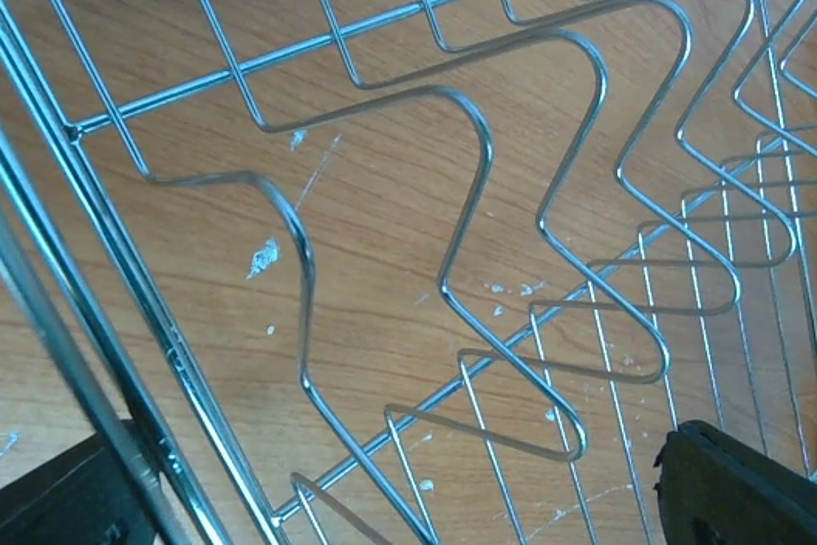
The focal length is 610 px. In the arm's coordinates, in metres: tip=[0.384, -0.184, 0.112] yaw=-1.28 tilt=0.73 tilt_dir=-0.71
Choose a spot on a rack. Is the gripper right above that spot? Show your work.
Rack: pixel (721, 243)
Where the gripper would land: (204, 343)
Gap right in the image ≈ 0.287 m
Gap up in the image ≈ 0.016 m
Image right, in the arm's axes = (cos(yaw), sin(yaw)) = (cos(-1.28), sin(-1.28)) = (0.287, -0.958)
Image up, in the arm's axes = (-sin(yaw), cos(yaw)) = (0.958, 0.287)
Move = gap right * image right + gap up * image up = 0.287 * (0.287, -0.958) + 0.016 * (0.958, 0.287) = (0.098, -0.270) m
Goal = tip + move = (0.384, -0.184) + (0.098, -0.270) = (0.482, -0.454) m
Distance to move = sqrt(0.098^2 + (-0.270)^2) = 0.287 m
Lined up (within 0.02 m)? 0.287 >= 0.02, so no
